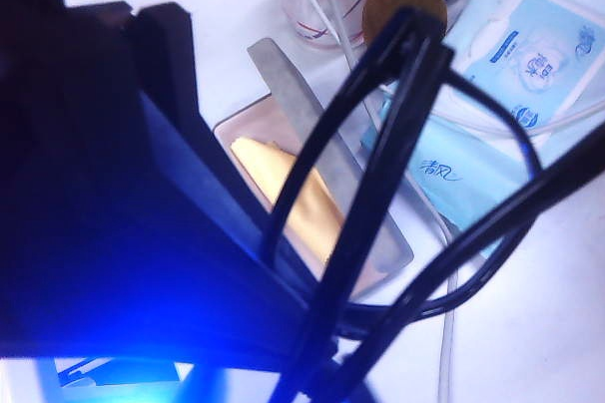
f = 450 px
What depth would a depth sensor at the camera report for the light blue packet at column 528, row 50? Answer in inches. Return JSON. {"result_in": 11.5}
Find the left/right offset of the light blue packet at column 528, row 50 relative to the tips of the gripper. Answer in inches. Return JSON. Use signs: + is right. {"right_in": 5.3}
